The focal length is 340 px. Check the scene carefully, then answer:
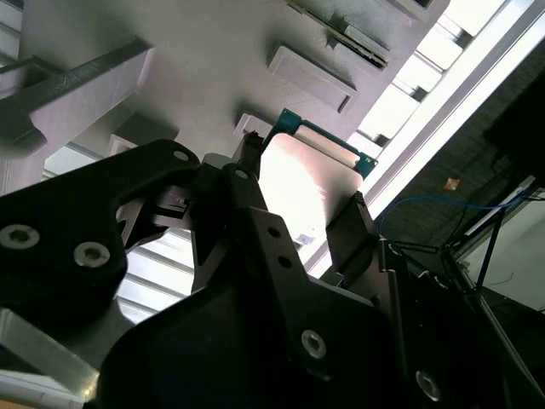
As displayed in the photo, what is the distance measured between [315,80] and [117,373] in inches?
7.69

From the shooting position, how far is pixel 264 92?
224mm

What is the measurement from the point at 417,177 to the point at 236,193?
122.4 centimetres

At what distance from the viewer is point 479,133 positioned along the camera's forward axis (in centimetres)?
109.6

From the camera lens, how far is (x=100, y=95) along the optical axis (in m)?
0.164

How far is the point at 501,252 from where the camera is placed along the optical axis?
1213mm

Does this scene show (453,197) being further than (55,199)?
Yes

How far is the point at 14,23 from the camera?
0.210 m

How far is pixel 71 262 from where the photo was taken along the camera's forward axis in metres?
0.062

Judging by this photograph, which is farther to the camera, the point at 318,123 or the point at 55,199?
the point at 318,123

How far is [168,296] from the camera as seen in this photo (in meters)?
0.350

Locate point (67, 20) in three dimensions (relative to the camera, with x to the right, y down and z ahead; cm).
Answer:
(-12.4, -11.1, 20.3)

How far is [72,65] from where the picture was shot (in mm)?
217

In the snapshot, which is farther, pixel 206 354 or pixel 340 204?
pixel 340 204

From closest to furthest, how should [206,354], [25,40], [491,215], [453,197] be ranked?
[206,354]
[25,40]
[491,215]
[453,197]

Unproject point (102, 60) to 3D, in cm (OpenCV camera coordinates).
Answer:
(-8.4, -7.1, 16.6)

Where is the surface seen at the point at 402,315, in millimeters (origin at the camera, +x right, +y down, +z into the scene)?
(32, 28, 83)

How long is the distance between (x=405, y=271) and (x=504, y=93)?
1.189 m

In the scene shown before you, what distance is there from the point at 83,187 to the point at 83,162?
0.215 meters

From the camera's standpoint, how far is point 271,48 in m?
0.208

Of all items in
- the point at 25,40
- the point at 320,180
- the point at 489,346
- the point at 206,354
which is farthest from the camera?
the point at 25,40

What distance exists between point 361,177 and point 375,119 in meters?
0.110
